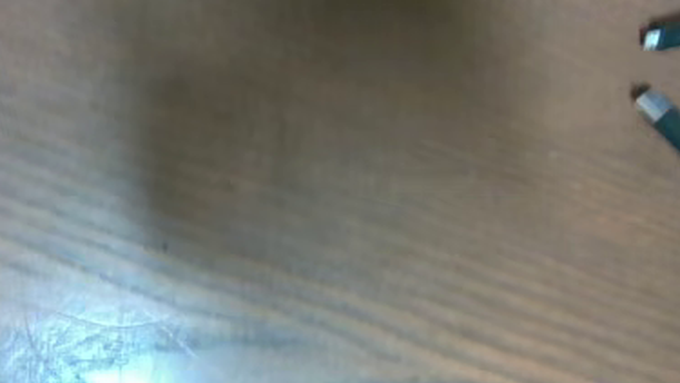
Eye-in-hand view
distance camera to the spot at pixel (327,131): 0.222m
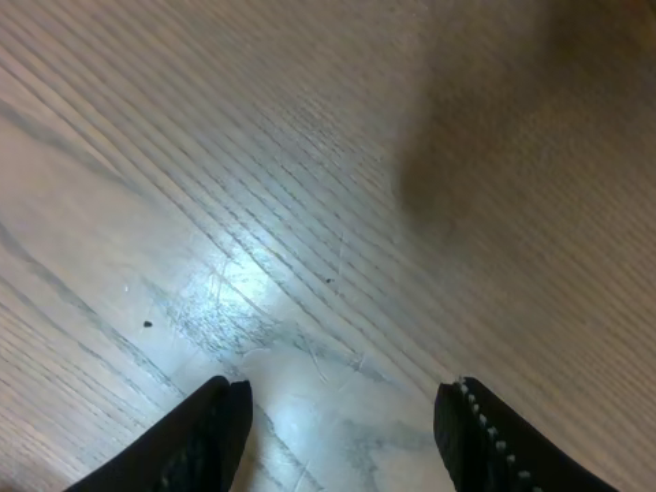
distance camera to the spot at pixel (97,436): 0.240m
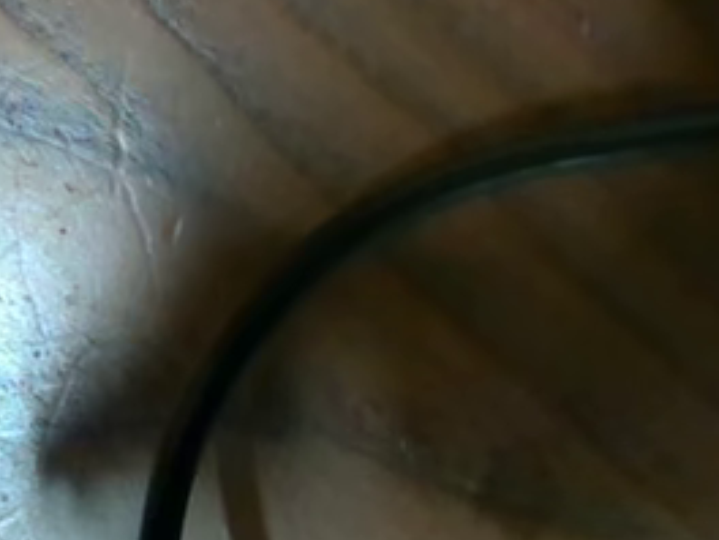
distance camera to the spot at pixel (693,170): 0.105m
